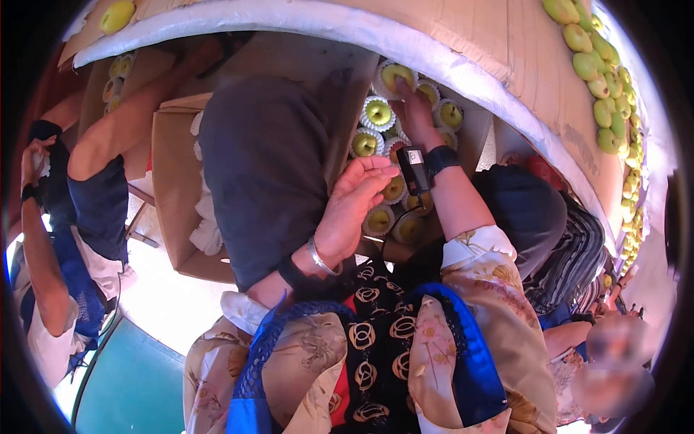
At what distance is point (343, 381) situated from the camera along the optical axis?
0.556 ft

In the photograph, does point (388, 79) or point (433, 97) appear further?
point (433, 97)

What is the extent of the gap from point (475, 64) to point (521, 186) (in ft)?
0.62

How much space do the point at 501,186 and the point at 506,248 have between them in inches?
4.49

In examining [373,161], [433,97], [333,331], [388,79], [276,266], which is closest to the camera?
[333,331]

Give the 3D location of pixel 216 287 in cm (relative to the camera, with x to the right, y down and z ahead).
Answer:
(-53.6, 26.1, 78.8)

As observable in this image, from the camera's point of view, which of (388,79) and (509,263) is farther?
(388,79)

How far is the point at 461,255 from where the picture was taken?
0.24 meters

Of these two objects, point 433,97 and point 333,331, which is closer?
point 333,331

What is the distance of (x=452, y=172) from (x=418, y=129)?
8.9 centimetres

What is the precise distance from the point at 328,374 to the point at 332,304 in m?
0.07

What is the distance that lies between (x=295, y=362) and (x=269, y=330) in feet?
0.14

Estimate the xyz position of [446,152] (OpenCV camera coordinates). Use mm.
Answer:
(147, -105, 285)

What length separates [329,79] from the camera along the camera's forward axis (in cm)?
49.4

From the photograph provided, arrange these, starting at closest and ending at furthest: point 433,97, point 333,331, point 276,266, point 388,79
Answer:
point 333,331 → point 276,266 → point 388,79 → point 433,97

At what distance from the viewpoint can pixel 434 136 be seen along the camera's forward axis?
0.30 meters

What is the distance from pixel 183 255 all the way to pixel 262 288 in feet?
1.30

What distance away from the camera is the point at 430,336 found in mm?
182

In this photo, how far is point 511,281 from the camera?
0.658 feet

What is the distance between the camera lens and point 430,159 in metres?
0.30

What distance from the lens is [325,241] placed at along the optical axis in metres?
0.22

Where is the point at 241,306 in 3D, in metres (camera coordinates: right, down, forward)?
(-0.124, 0.098, 0.234)

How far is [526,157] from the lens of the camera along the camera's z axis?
591 mm
